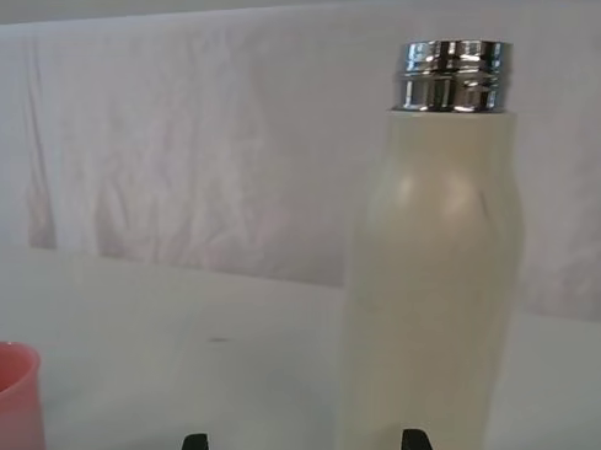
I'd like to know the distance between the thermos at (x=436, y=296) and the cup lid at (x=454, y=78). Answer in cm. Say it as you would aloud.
seven centimetres

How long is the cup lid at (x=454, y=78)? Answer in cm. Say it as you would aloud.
four centimetres

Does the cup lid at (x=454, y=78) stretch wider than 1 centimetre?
yes

